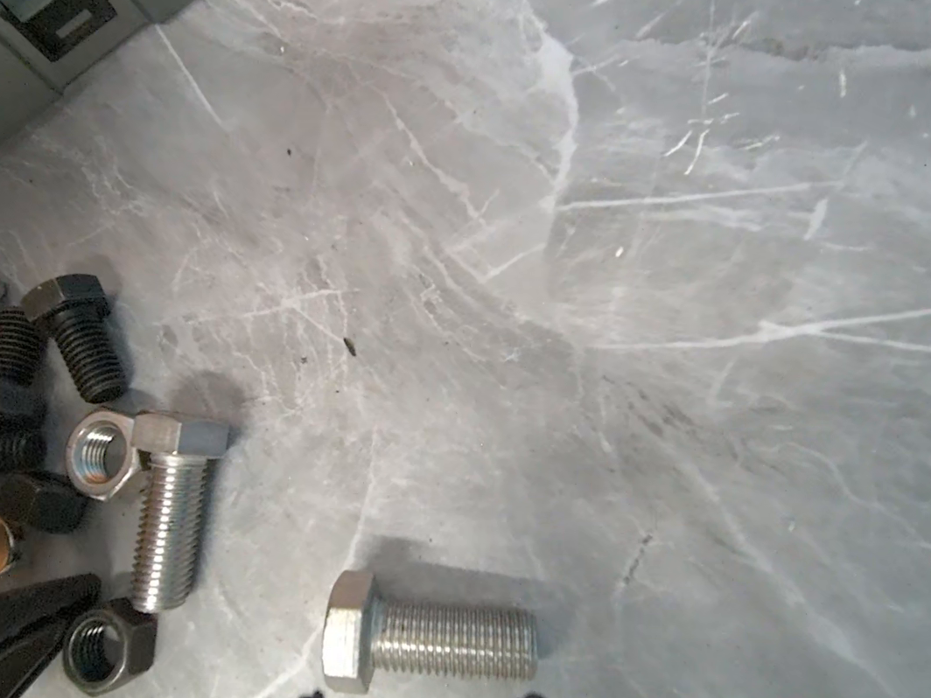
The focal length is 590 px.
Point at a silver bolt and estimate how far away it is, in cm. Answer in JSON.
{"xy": [377, 634], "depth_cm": 13.7}
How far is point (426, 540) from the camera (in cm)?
15.8
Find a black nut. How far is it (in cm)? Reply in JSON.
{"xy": [108, 652], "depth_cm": 16.6}
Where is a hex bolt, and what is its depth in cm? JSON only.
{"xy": [67, 306], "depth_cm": 17.3}
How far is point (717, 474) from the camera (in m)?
0.147
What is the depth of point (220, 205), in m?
0.190
